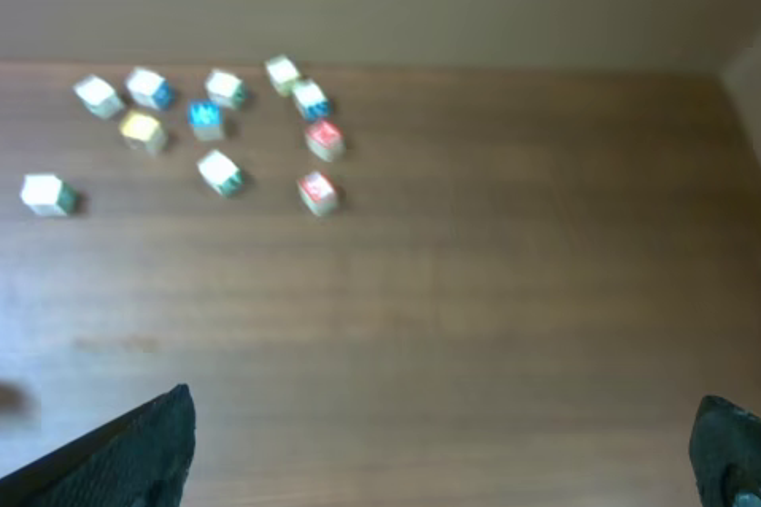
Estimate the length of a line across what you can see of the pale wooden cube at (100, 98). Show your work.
Physical size ~ 5.2 cm
Edges: (86, 78), (112, 115)
Size in the image = sqrt((112 - 86)**2 + (115 - 78)**2) = 45 px
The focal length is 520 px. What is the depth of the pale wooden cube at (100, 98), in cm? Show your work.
Distance from the camera = focal length * physical size / size in the image = 520 * 5.2 / 45 = 60.1 cm
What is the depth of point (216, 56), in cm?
68.9
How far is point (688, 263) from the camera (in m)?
0.649
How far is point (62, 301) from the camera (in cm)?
52.8
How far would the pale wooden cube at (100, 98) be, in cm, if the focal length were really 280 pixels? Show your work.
Distance from the camera = focal length * physical size / size in the image = 280 * 5.2 / 45 = 32.4 cm
